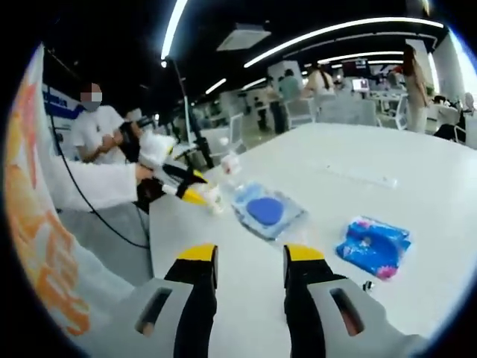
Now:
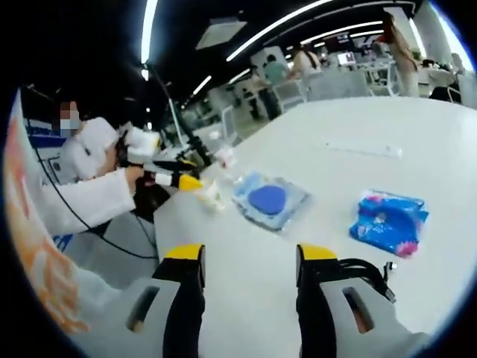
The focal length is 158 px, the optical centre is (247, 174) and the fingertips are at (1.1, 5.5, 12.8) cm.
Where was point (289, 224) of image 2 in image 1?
[282, 235]
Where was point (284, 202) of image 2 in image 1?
[280, 215]
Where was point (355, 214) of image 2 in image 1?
[344, 235]
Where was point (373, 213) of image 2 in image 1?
[360, 237]
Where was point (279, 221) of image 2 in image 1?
[273, 232]
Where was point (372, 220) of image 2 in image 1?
[358, 243]
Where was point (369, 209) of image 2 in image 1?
[357, 232]
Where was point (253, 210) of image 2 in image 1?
[250, 218]
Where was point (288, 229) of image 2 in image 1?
[280, 240]
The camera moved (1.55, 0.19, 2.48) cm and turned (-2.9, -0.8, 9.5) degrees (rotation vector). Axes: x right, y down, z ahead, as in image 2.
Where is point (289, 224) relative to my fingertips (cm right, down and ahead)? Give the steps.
Same point in image 1: (282, 235)
Lens distortion: small
Without the rotation = (282, 235) rotated by (2.9, 0.8, -9.5) degrees = (293, 220)
Disparity in x = 293 − 289 = 4 px, too small to triangulate
Depth ≈ 28.5 cm
Right of the camera ≈ 8.1 cm
Down from the camera ≈ 9.6 cm
From the fingertips = (right, down, depth) − fingertips = (8.1, 9.6, 28.5) − (1.1, 5.5, 12.8) = (7.0, 4.1, 15.7) cm
If I closed now, would that point be between the fingertips? no
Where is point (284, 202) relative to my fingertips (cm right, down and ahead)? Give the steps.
Same point in image 1: (280, 215)
Lens distortion: small
Without the rotation = (280, 215) rotated by (2.9, 0.8, -9.5) degrees = (288, 201)
Disparity in x = 288 − 284 = 4 px, too small to triangulate
Depth ≈ 32.7 cm
Right of the camera ≈ 7.9 cm
Down from the camera ≈ 6.0 cm
From the fingertips = (right, down, depth) − fingertips = (7.9, 6.0, 32.7) − (1.1, 5.5, 12.8) = (6.8, 0.5, 19.9) cm
If I closed now, would that point be between the fingertips? no
